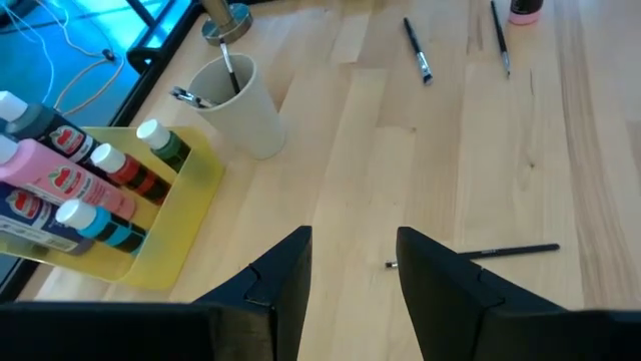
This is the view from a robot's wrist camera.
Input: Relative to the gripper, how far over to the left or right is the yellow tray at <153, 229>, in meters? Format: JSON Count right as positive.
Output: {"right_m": -0.179}
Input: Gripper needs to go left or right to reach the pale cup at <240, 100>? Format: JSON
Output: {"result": "left"}
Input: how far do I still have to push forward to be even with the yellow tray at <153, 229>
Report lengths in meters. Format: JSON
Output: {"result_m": 0.188}
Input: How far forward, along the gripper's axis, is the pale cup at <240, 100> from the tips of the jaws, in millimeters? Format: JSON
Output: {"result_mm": 232}
